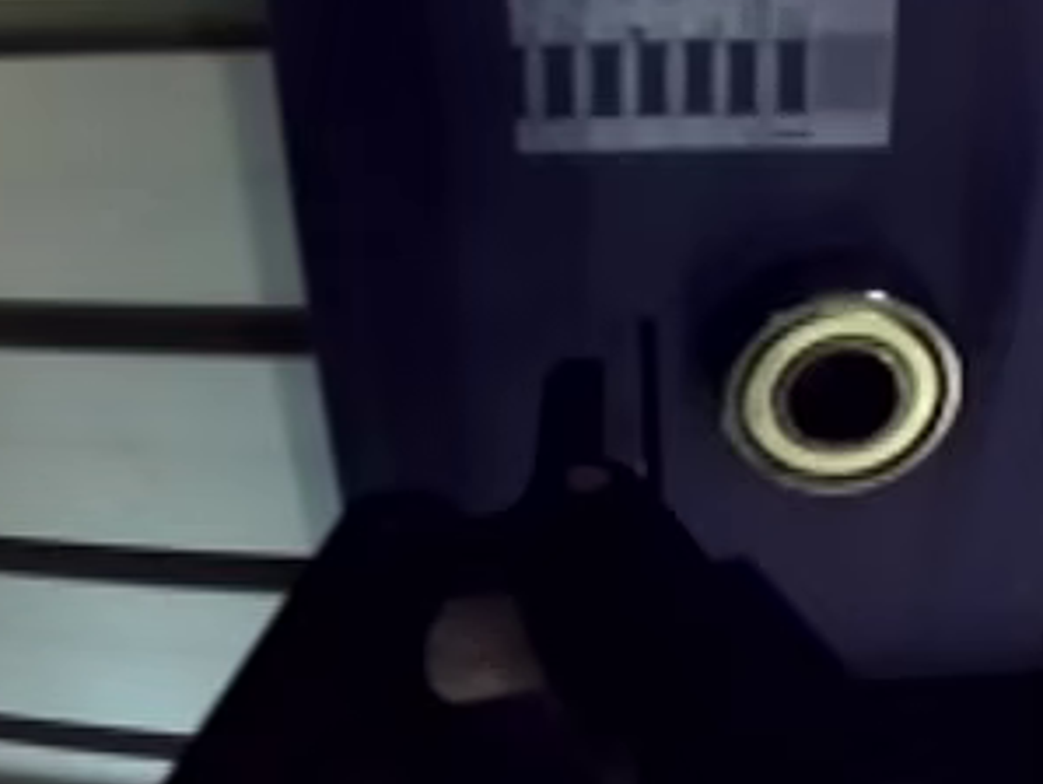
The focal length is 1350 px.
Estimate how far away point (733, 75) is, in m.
0.17
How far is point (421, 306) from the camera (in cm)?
18.8
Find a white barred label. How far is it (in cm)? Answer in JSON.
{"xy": [701, 19], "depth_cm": 17.1}
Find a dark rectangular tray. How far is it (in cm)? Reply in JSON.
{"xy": [414, 85], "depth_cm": 17.4}
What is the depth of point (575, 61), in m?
0.17
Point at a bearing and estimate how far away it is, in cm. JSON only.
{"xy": [841, 390], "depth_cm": 19.1}
